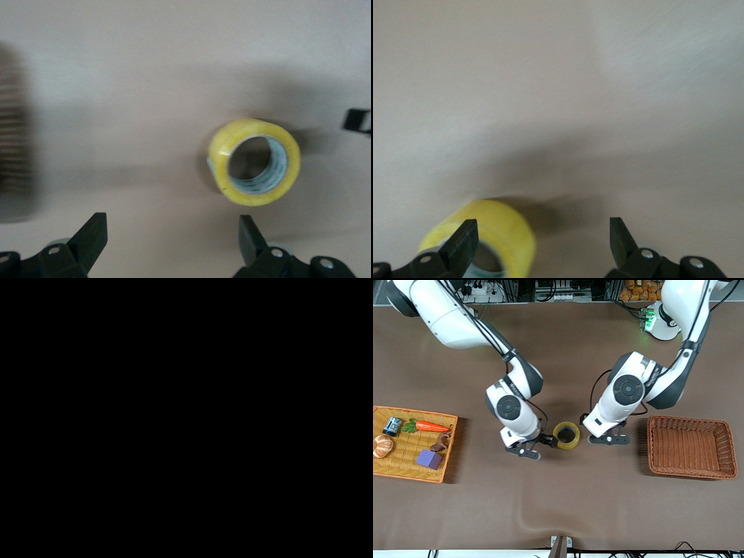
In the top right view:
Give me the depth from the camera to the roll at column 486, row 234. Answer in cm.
20.7 centimetres
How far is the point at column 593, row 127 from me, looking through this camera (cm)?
22.4 centimetres
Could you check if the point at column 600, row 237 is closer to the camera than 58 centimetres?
yep
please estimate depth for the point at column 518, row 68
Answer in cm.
22.6 centimetres
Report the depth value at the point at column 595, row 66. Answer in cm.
21.6 centimetres
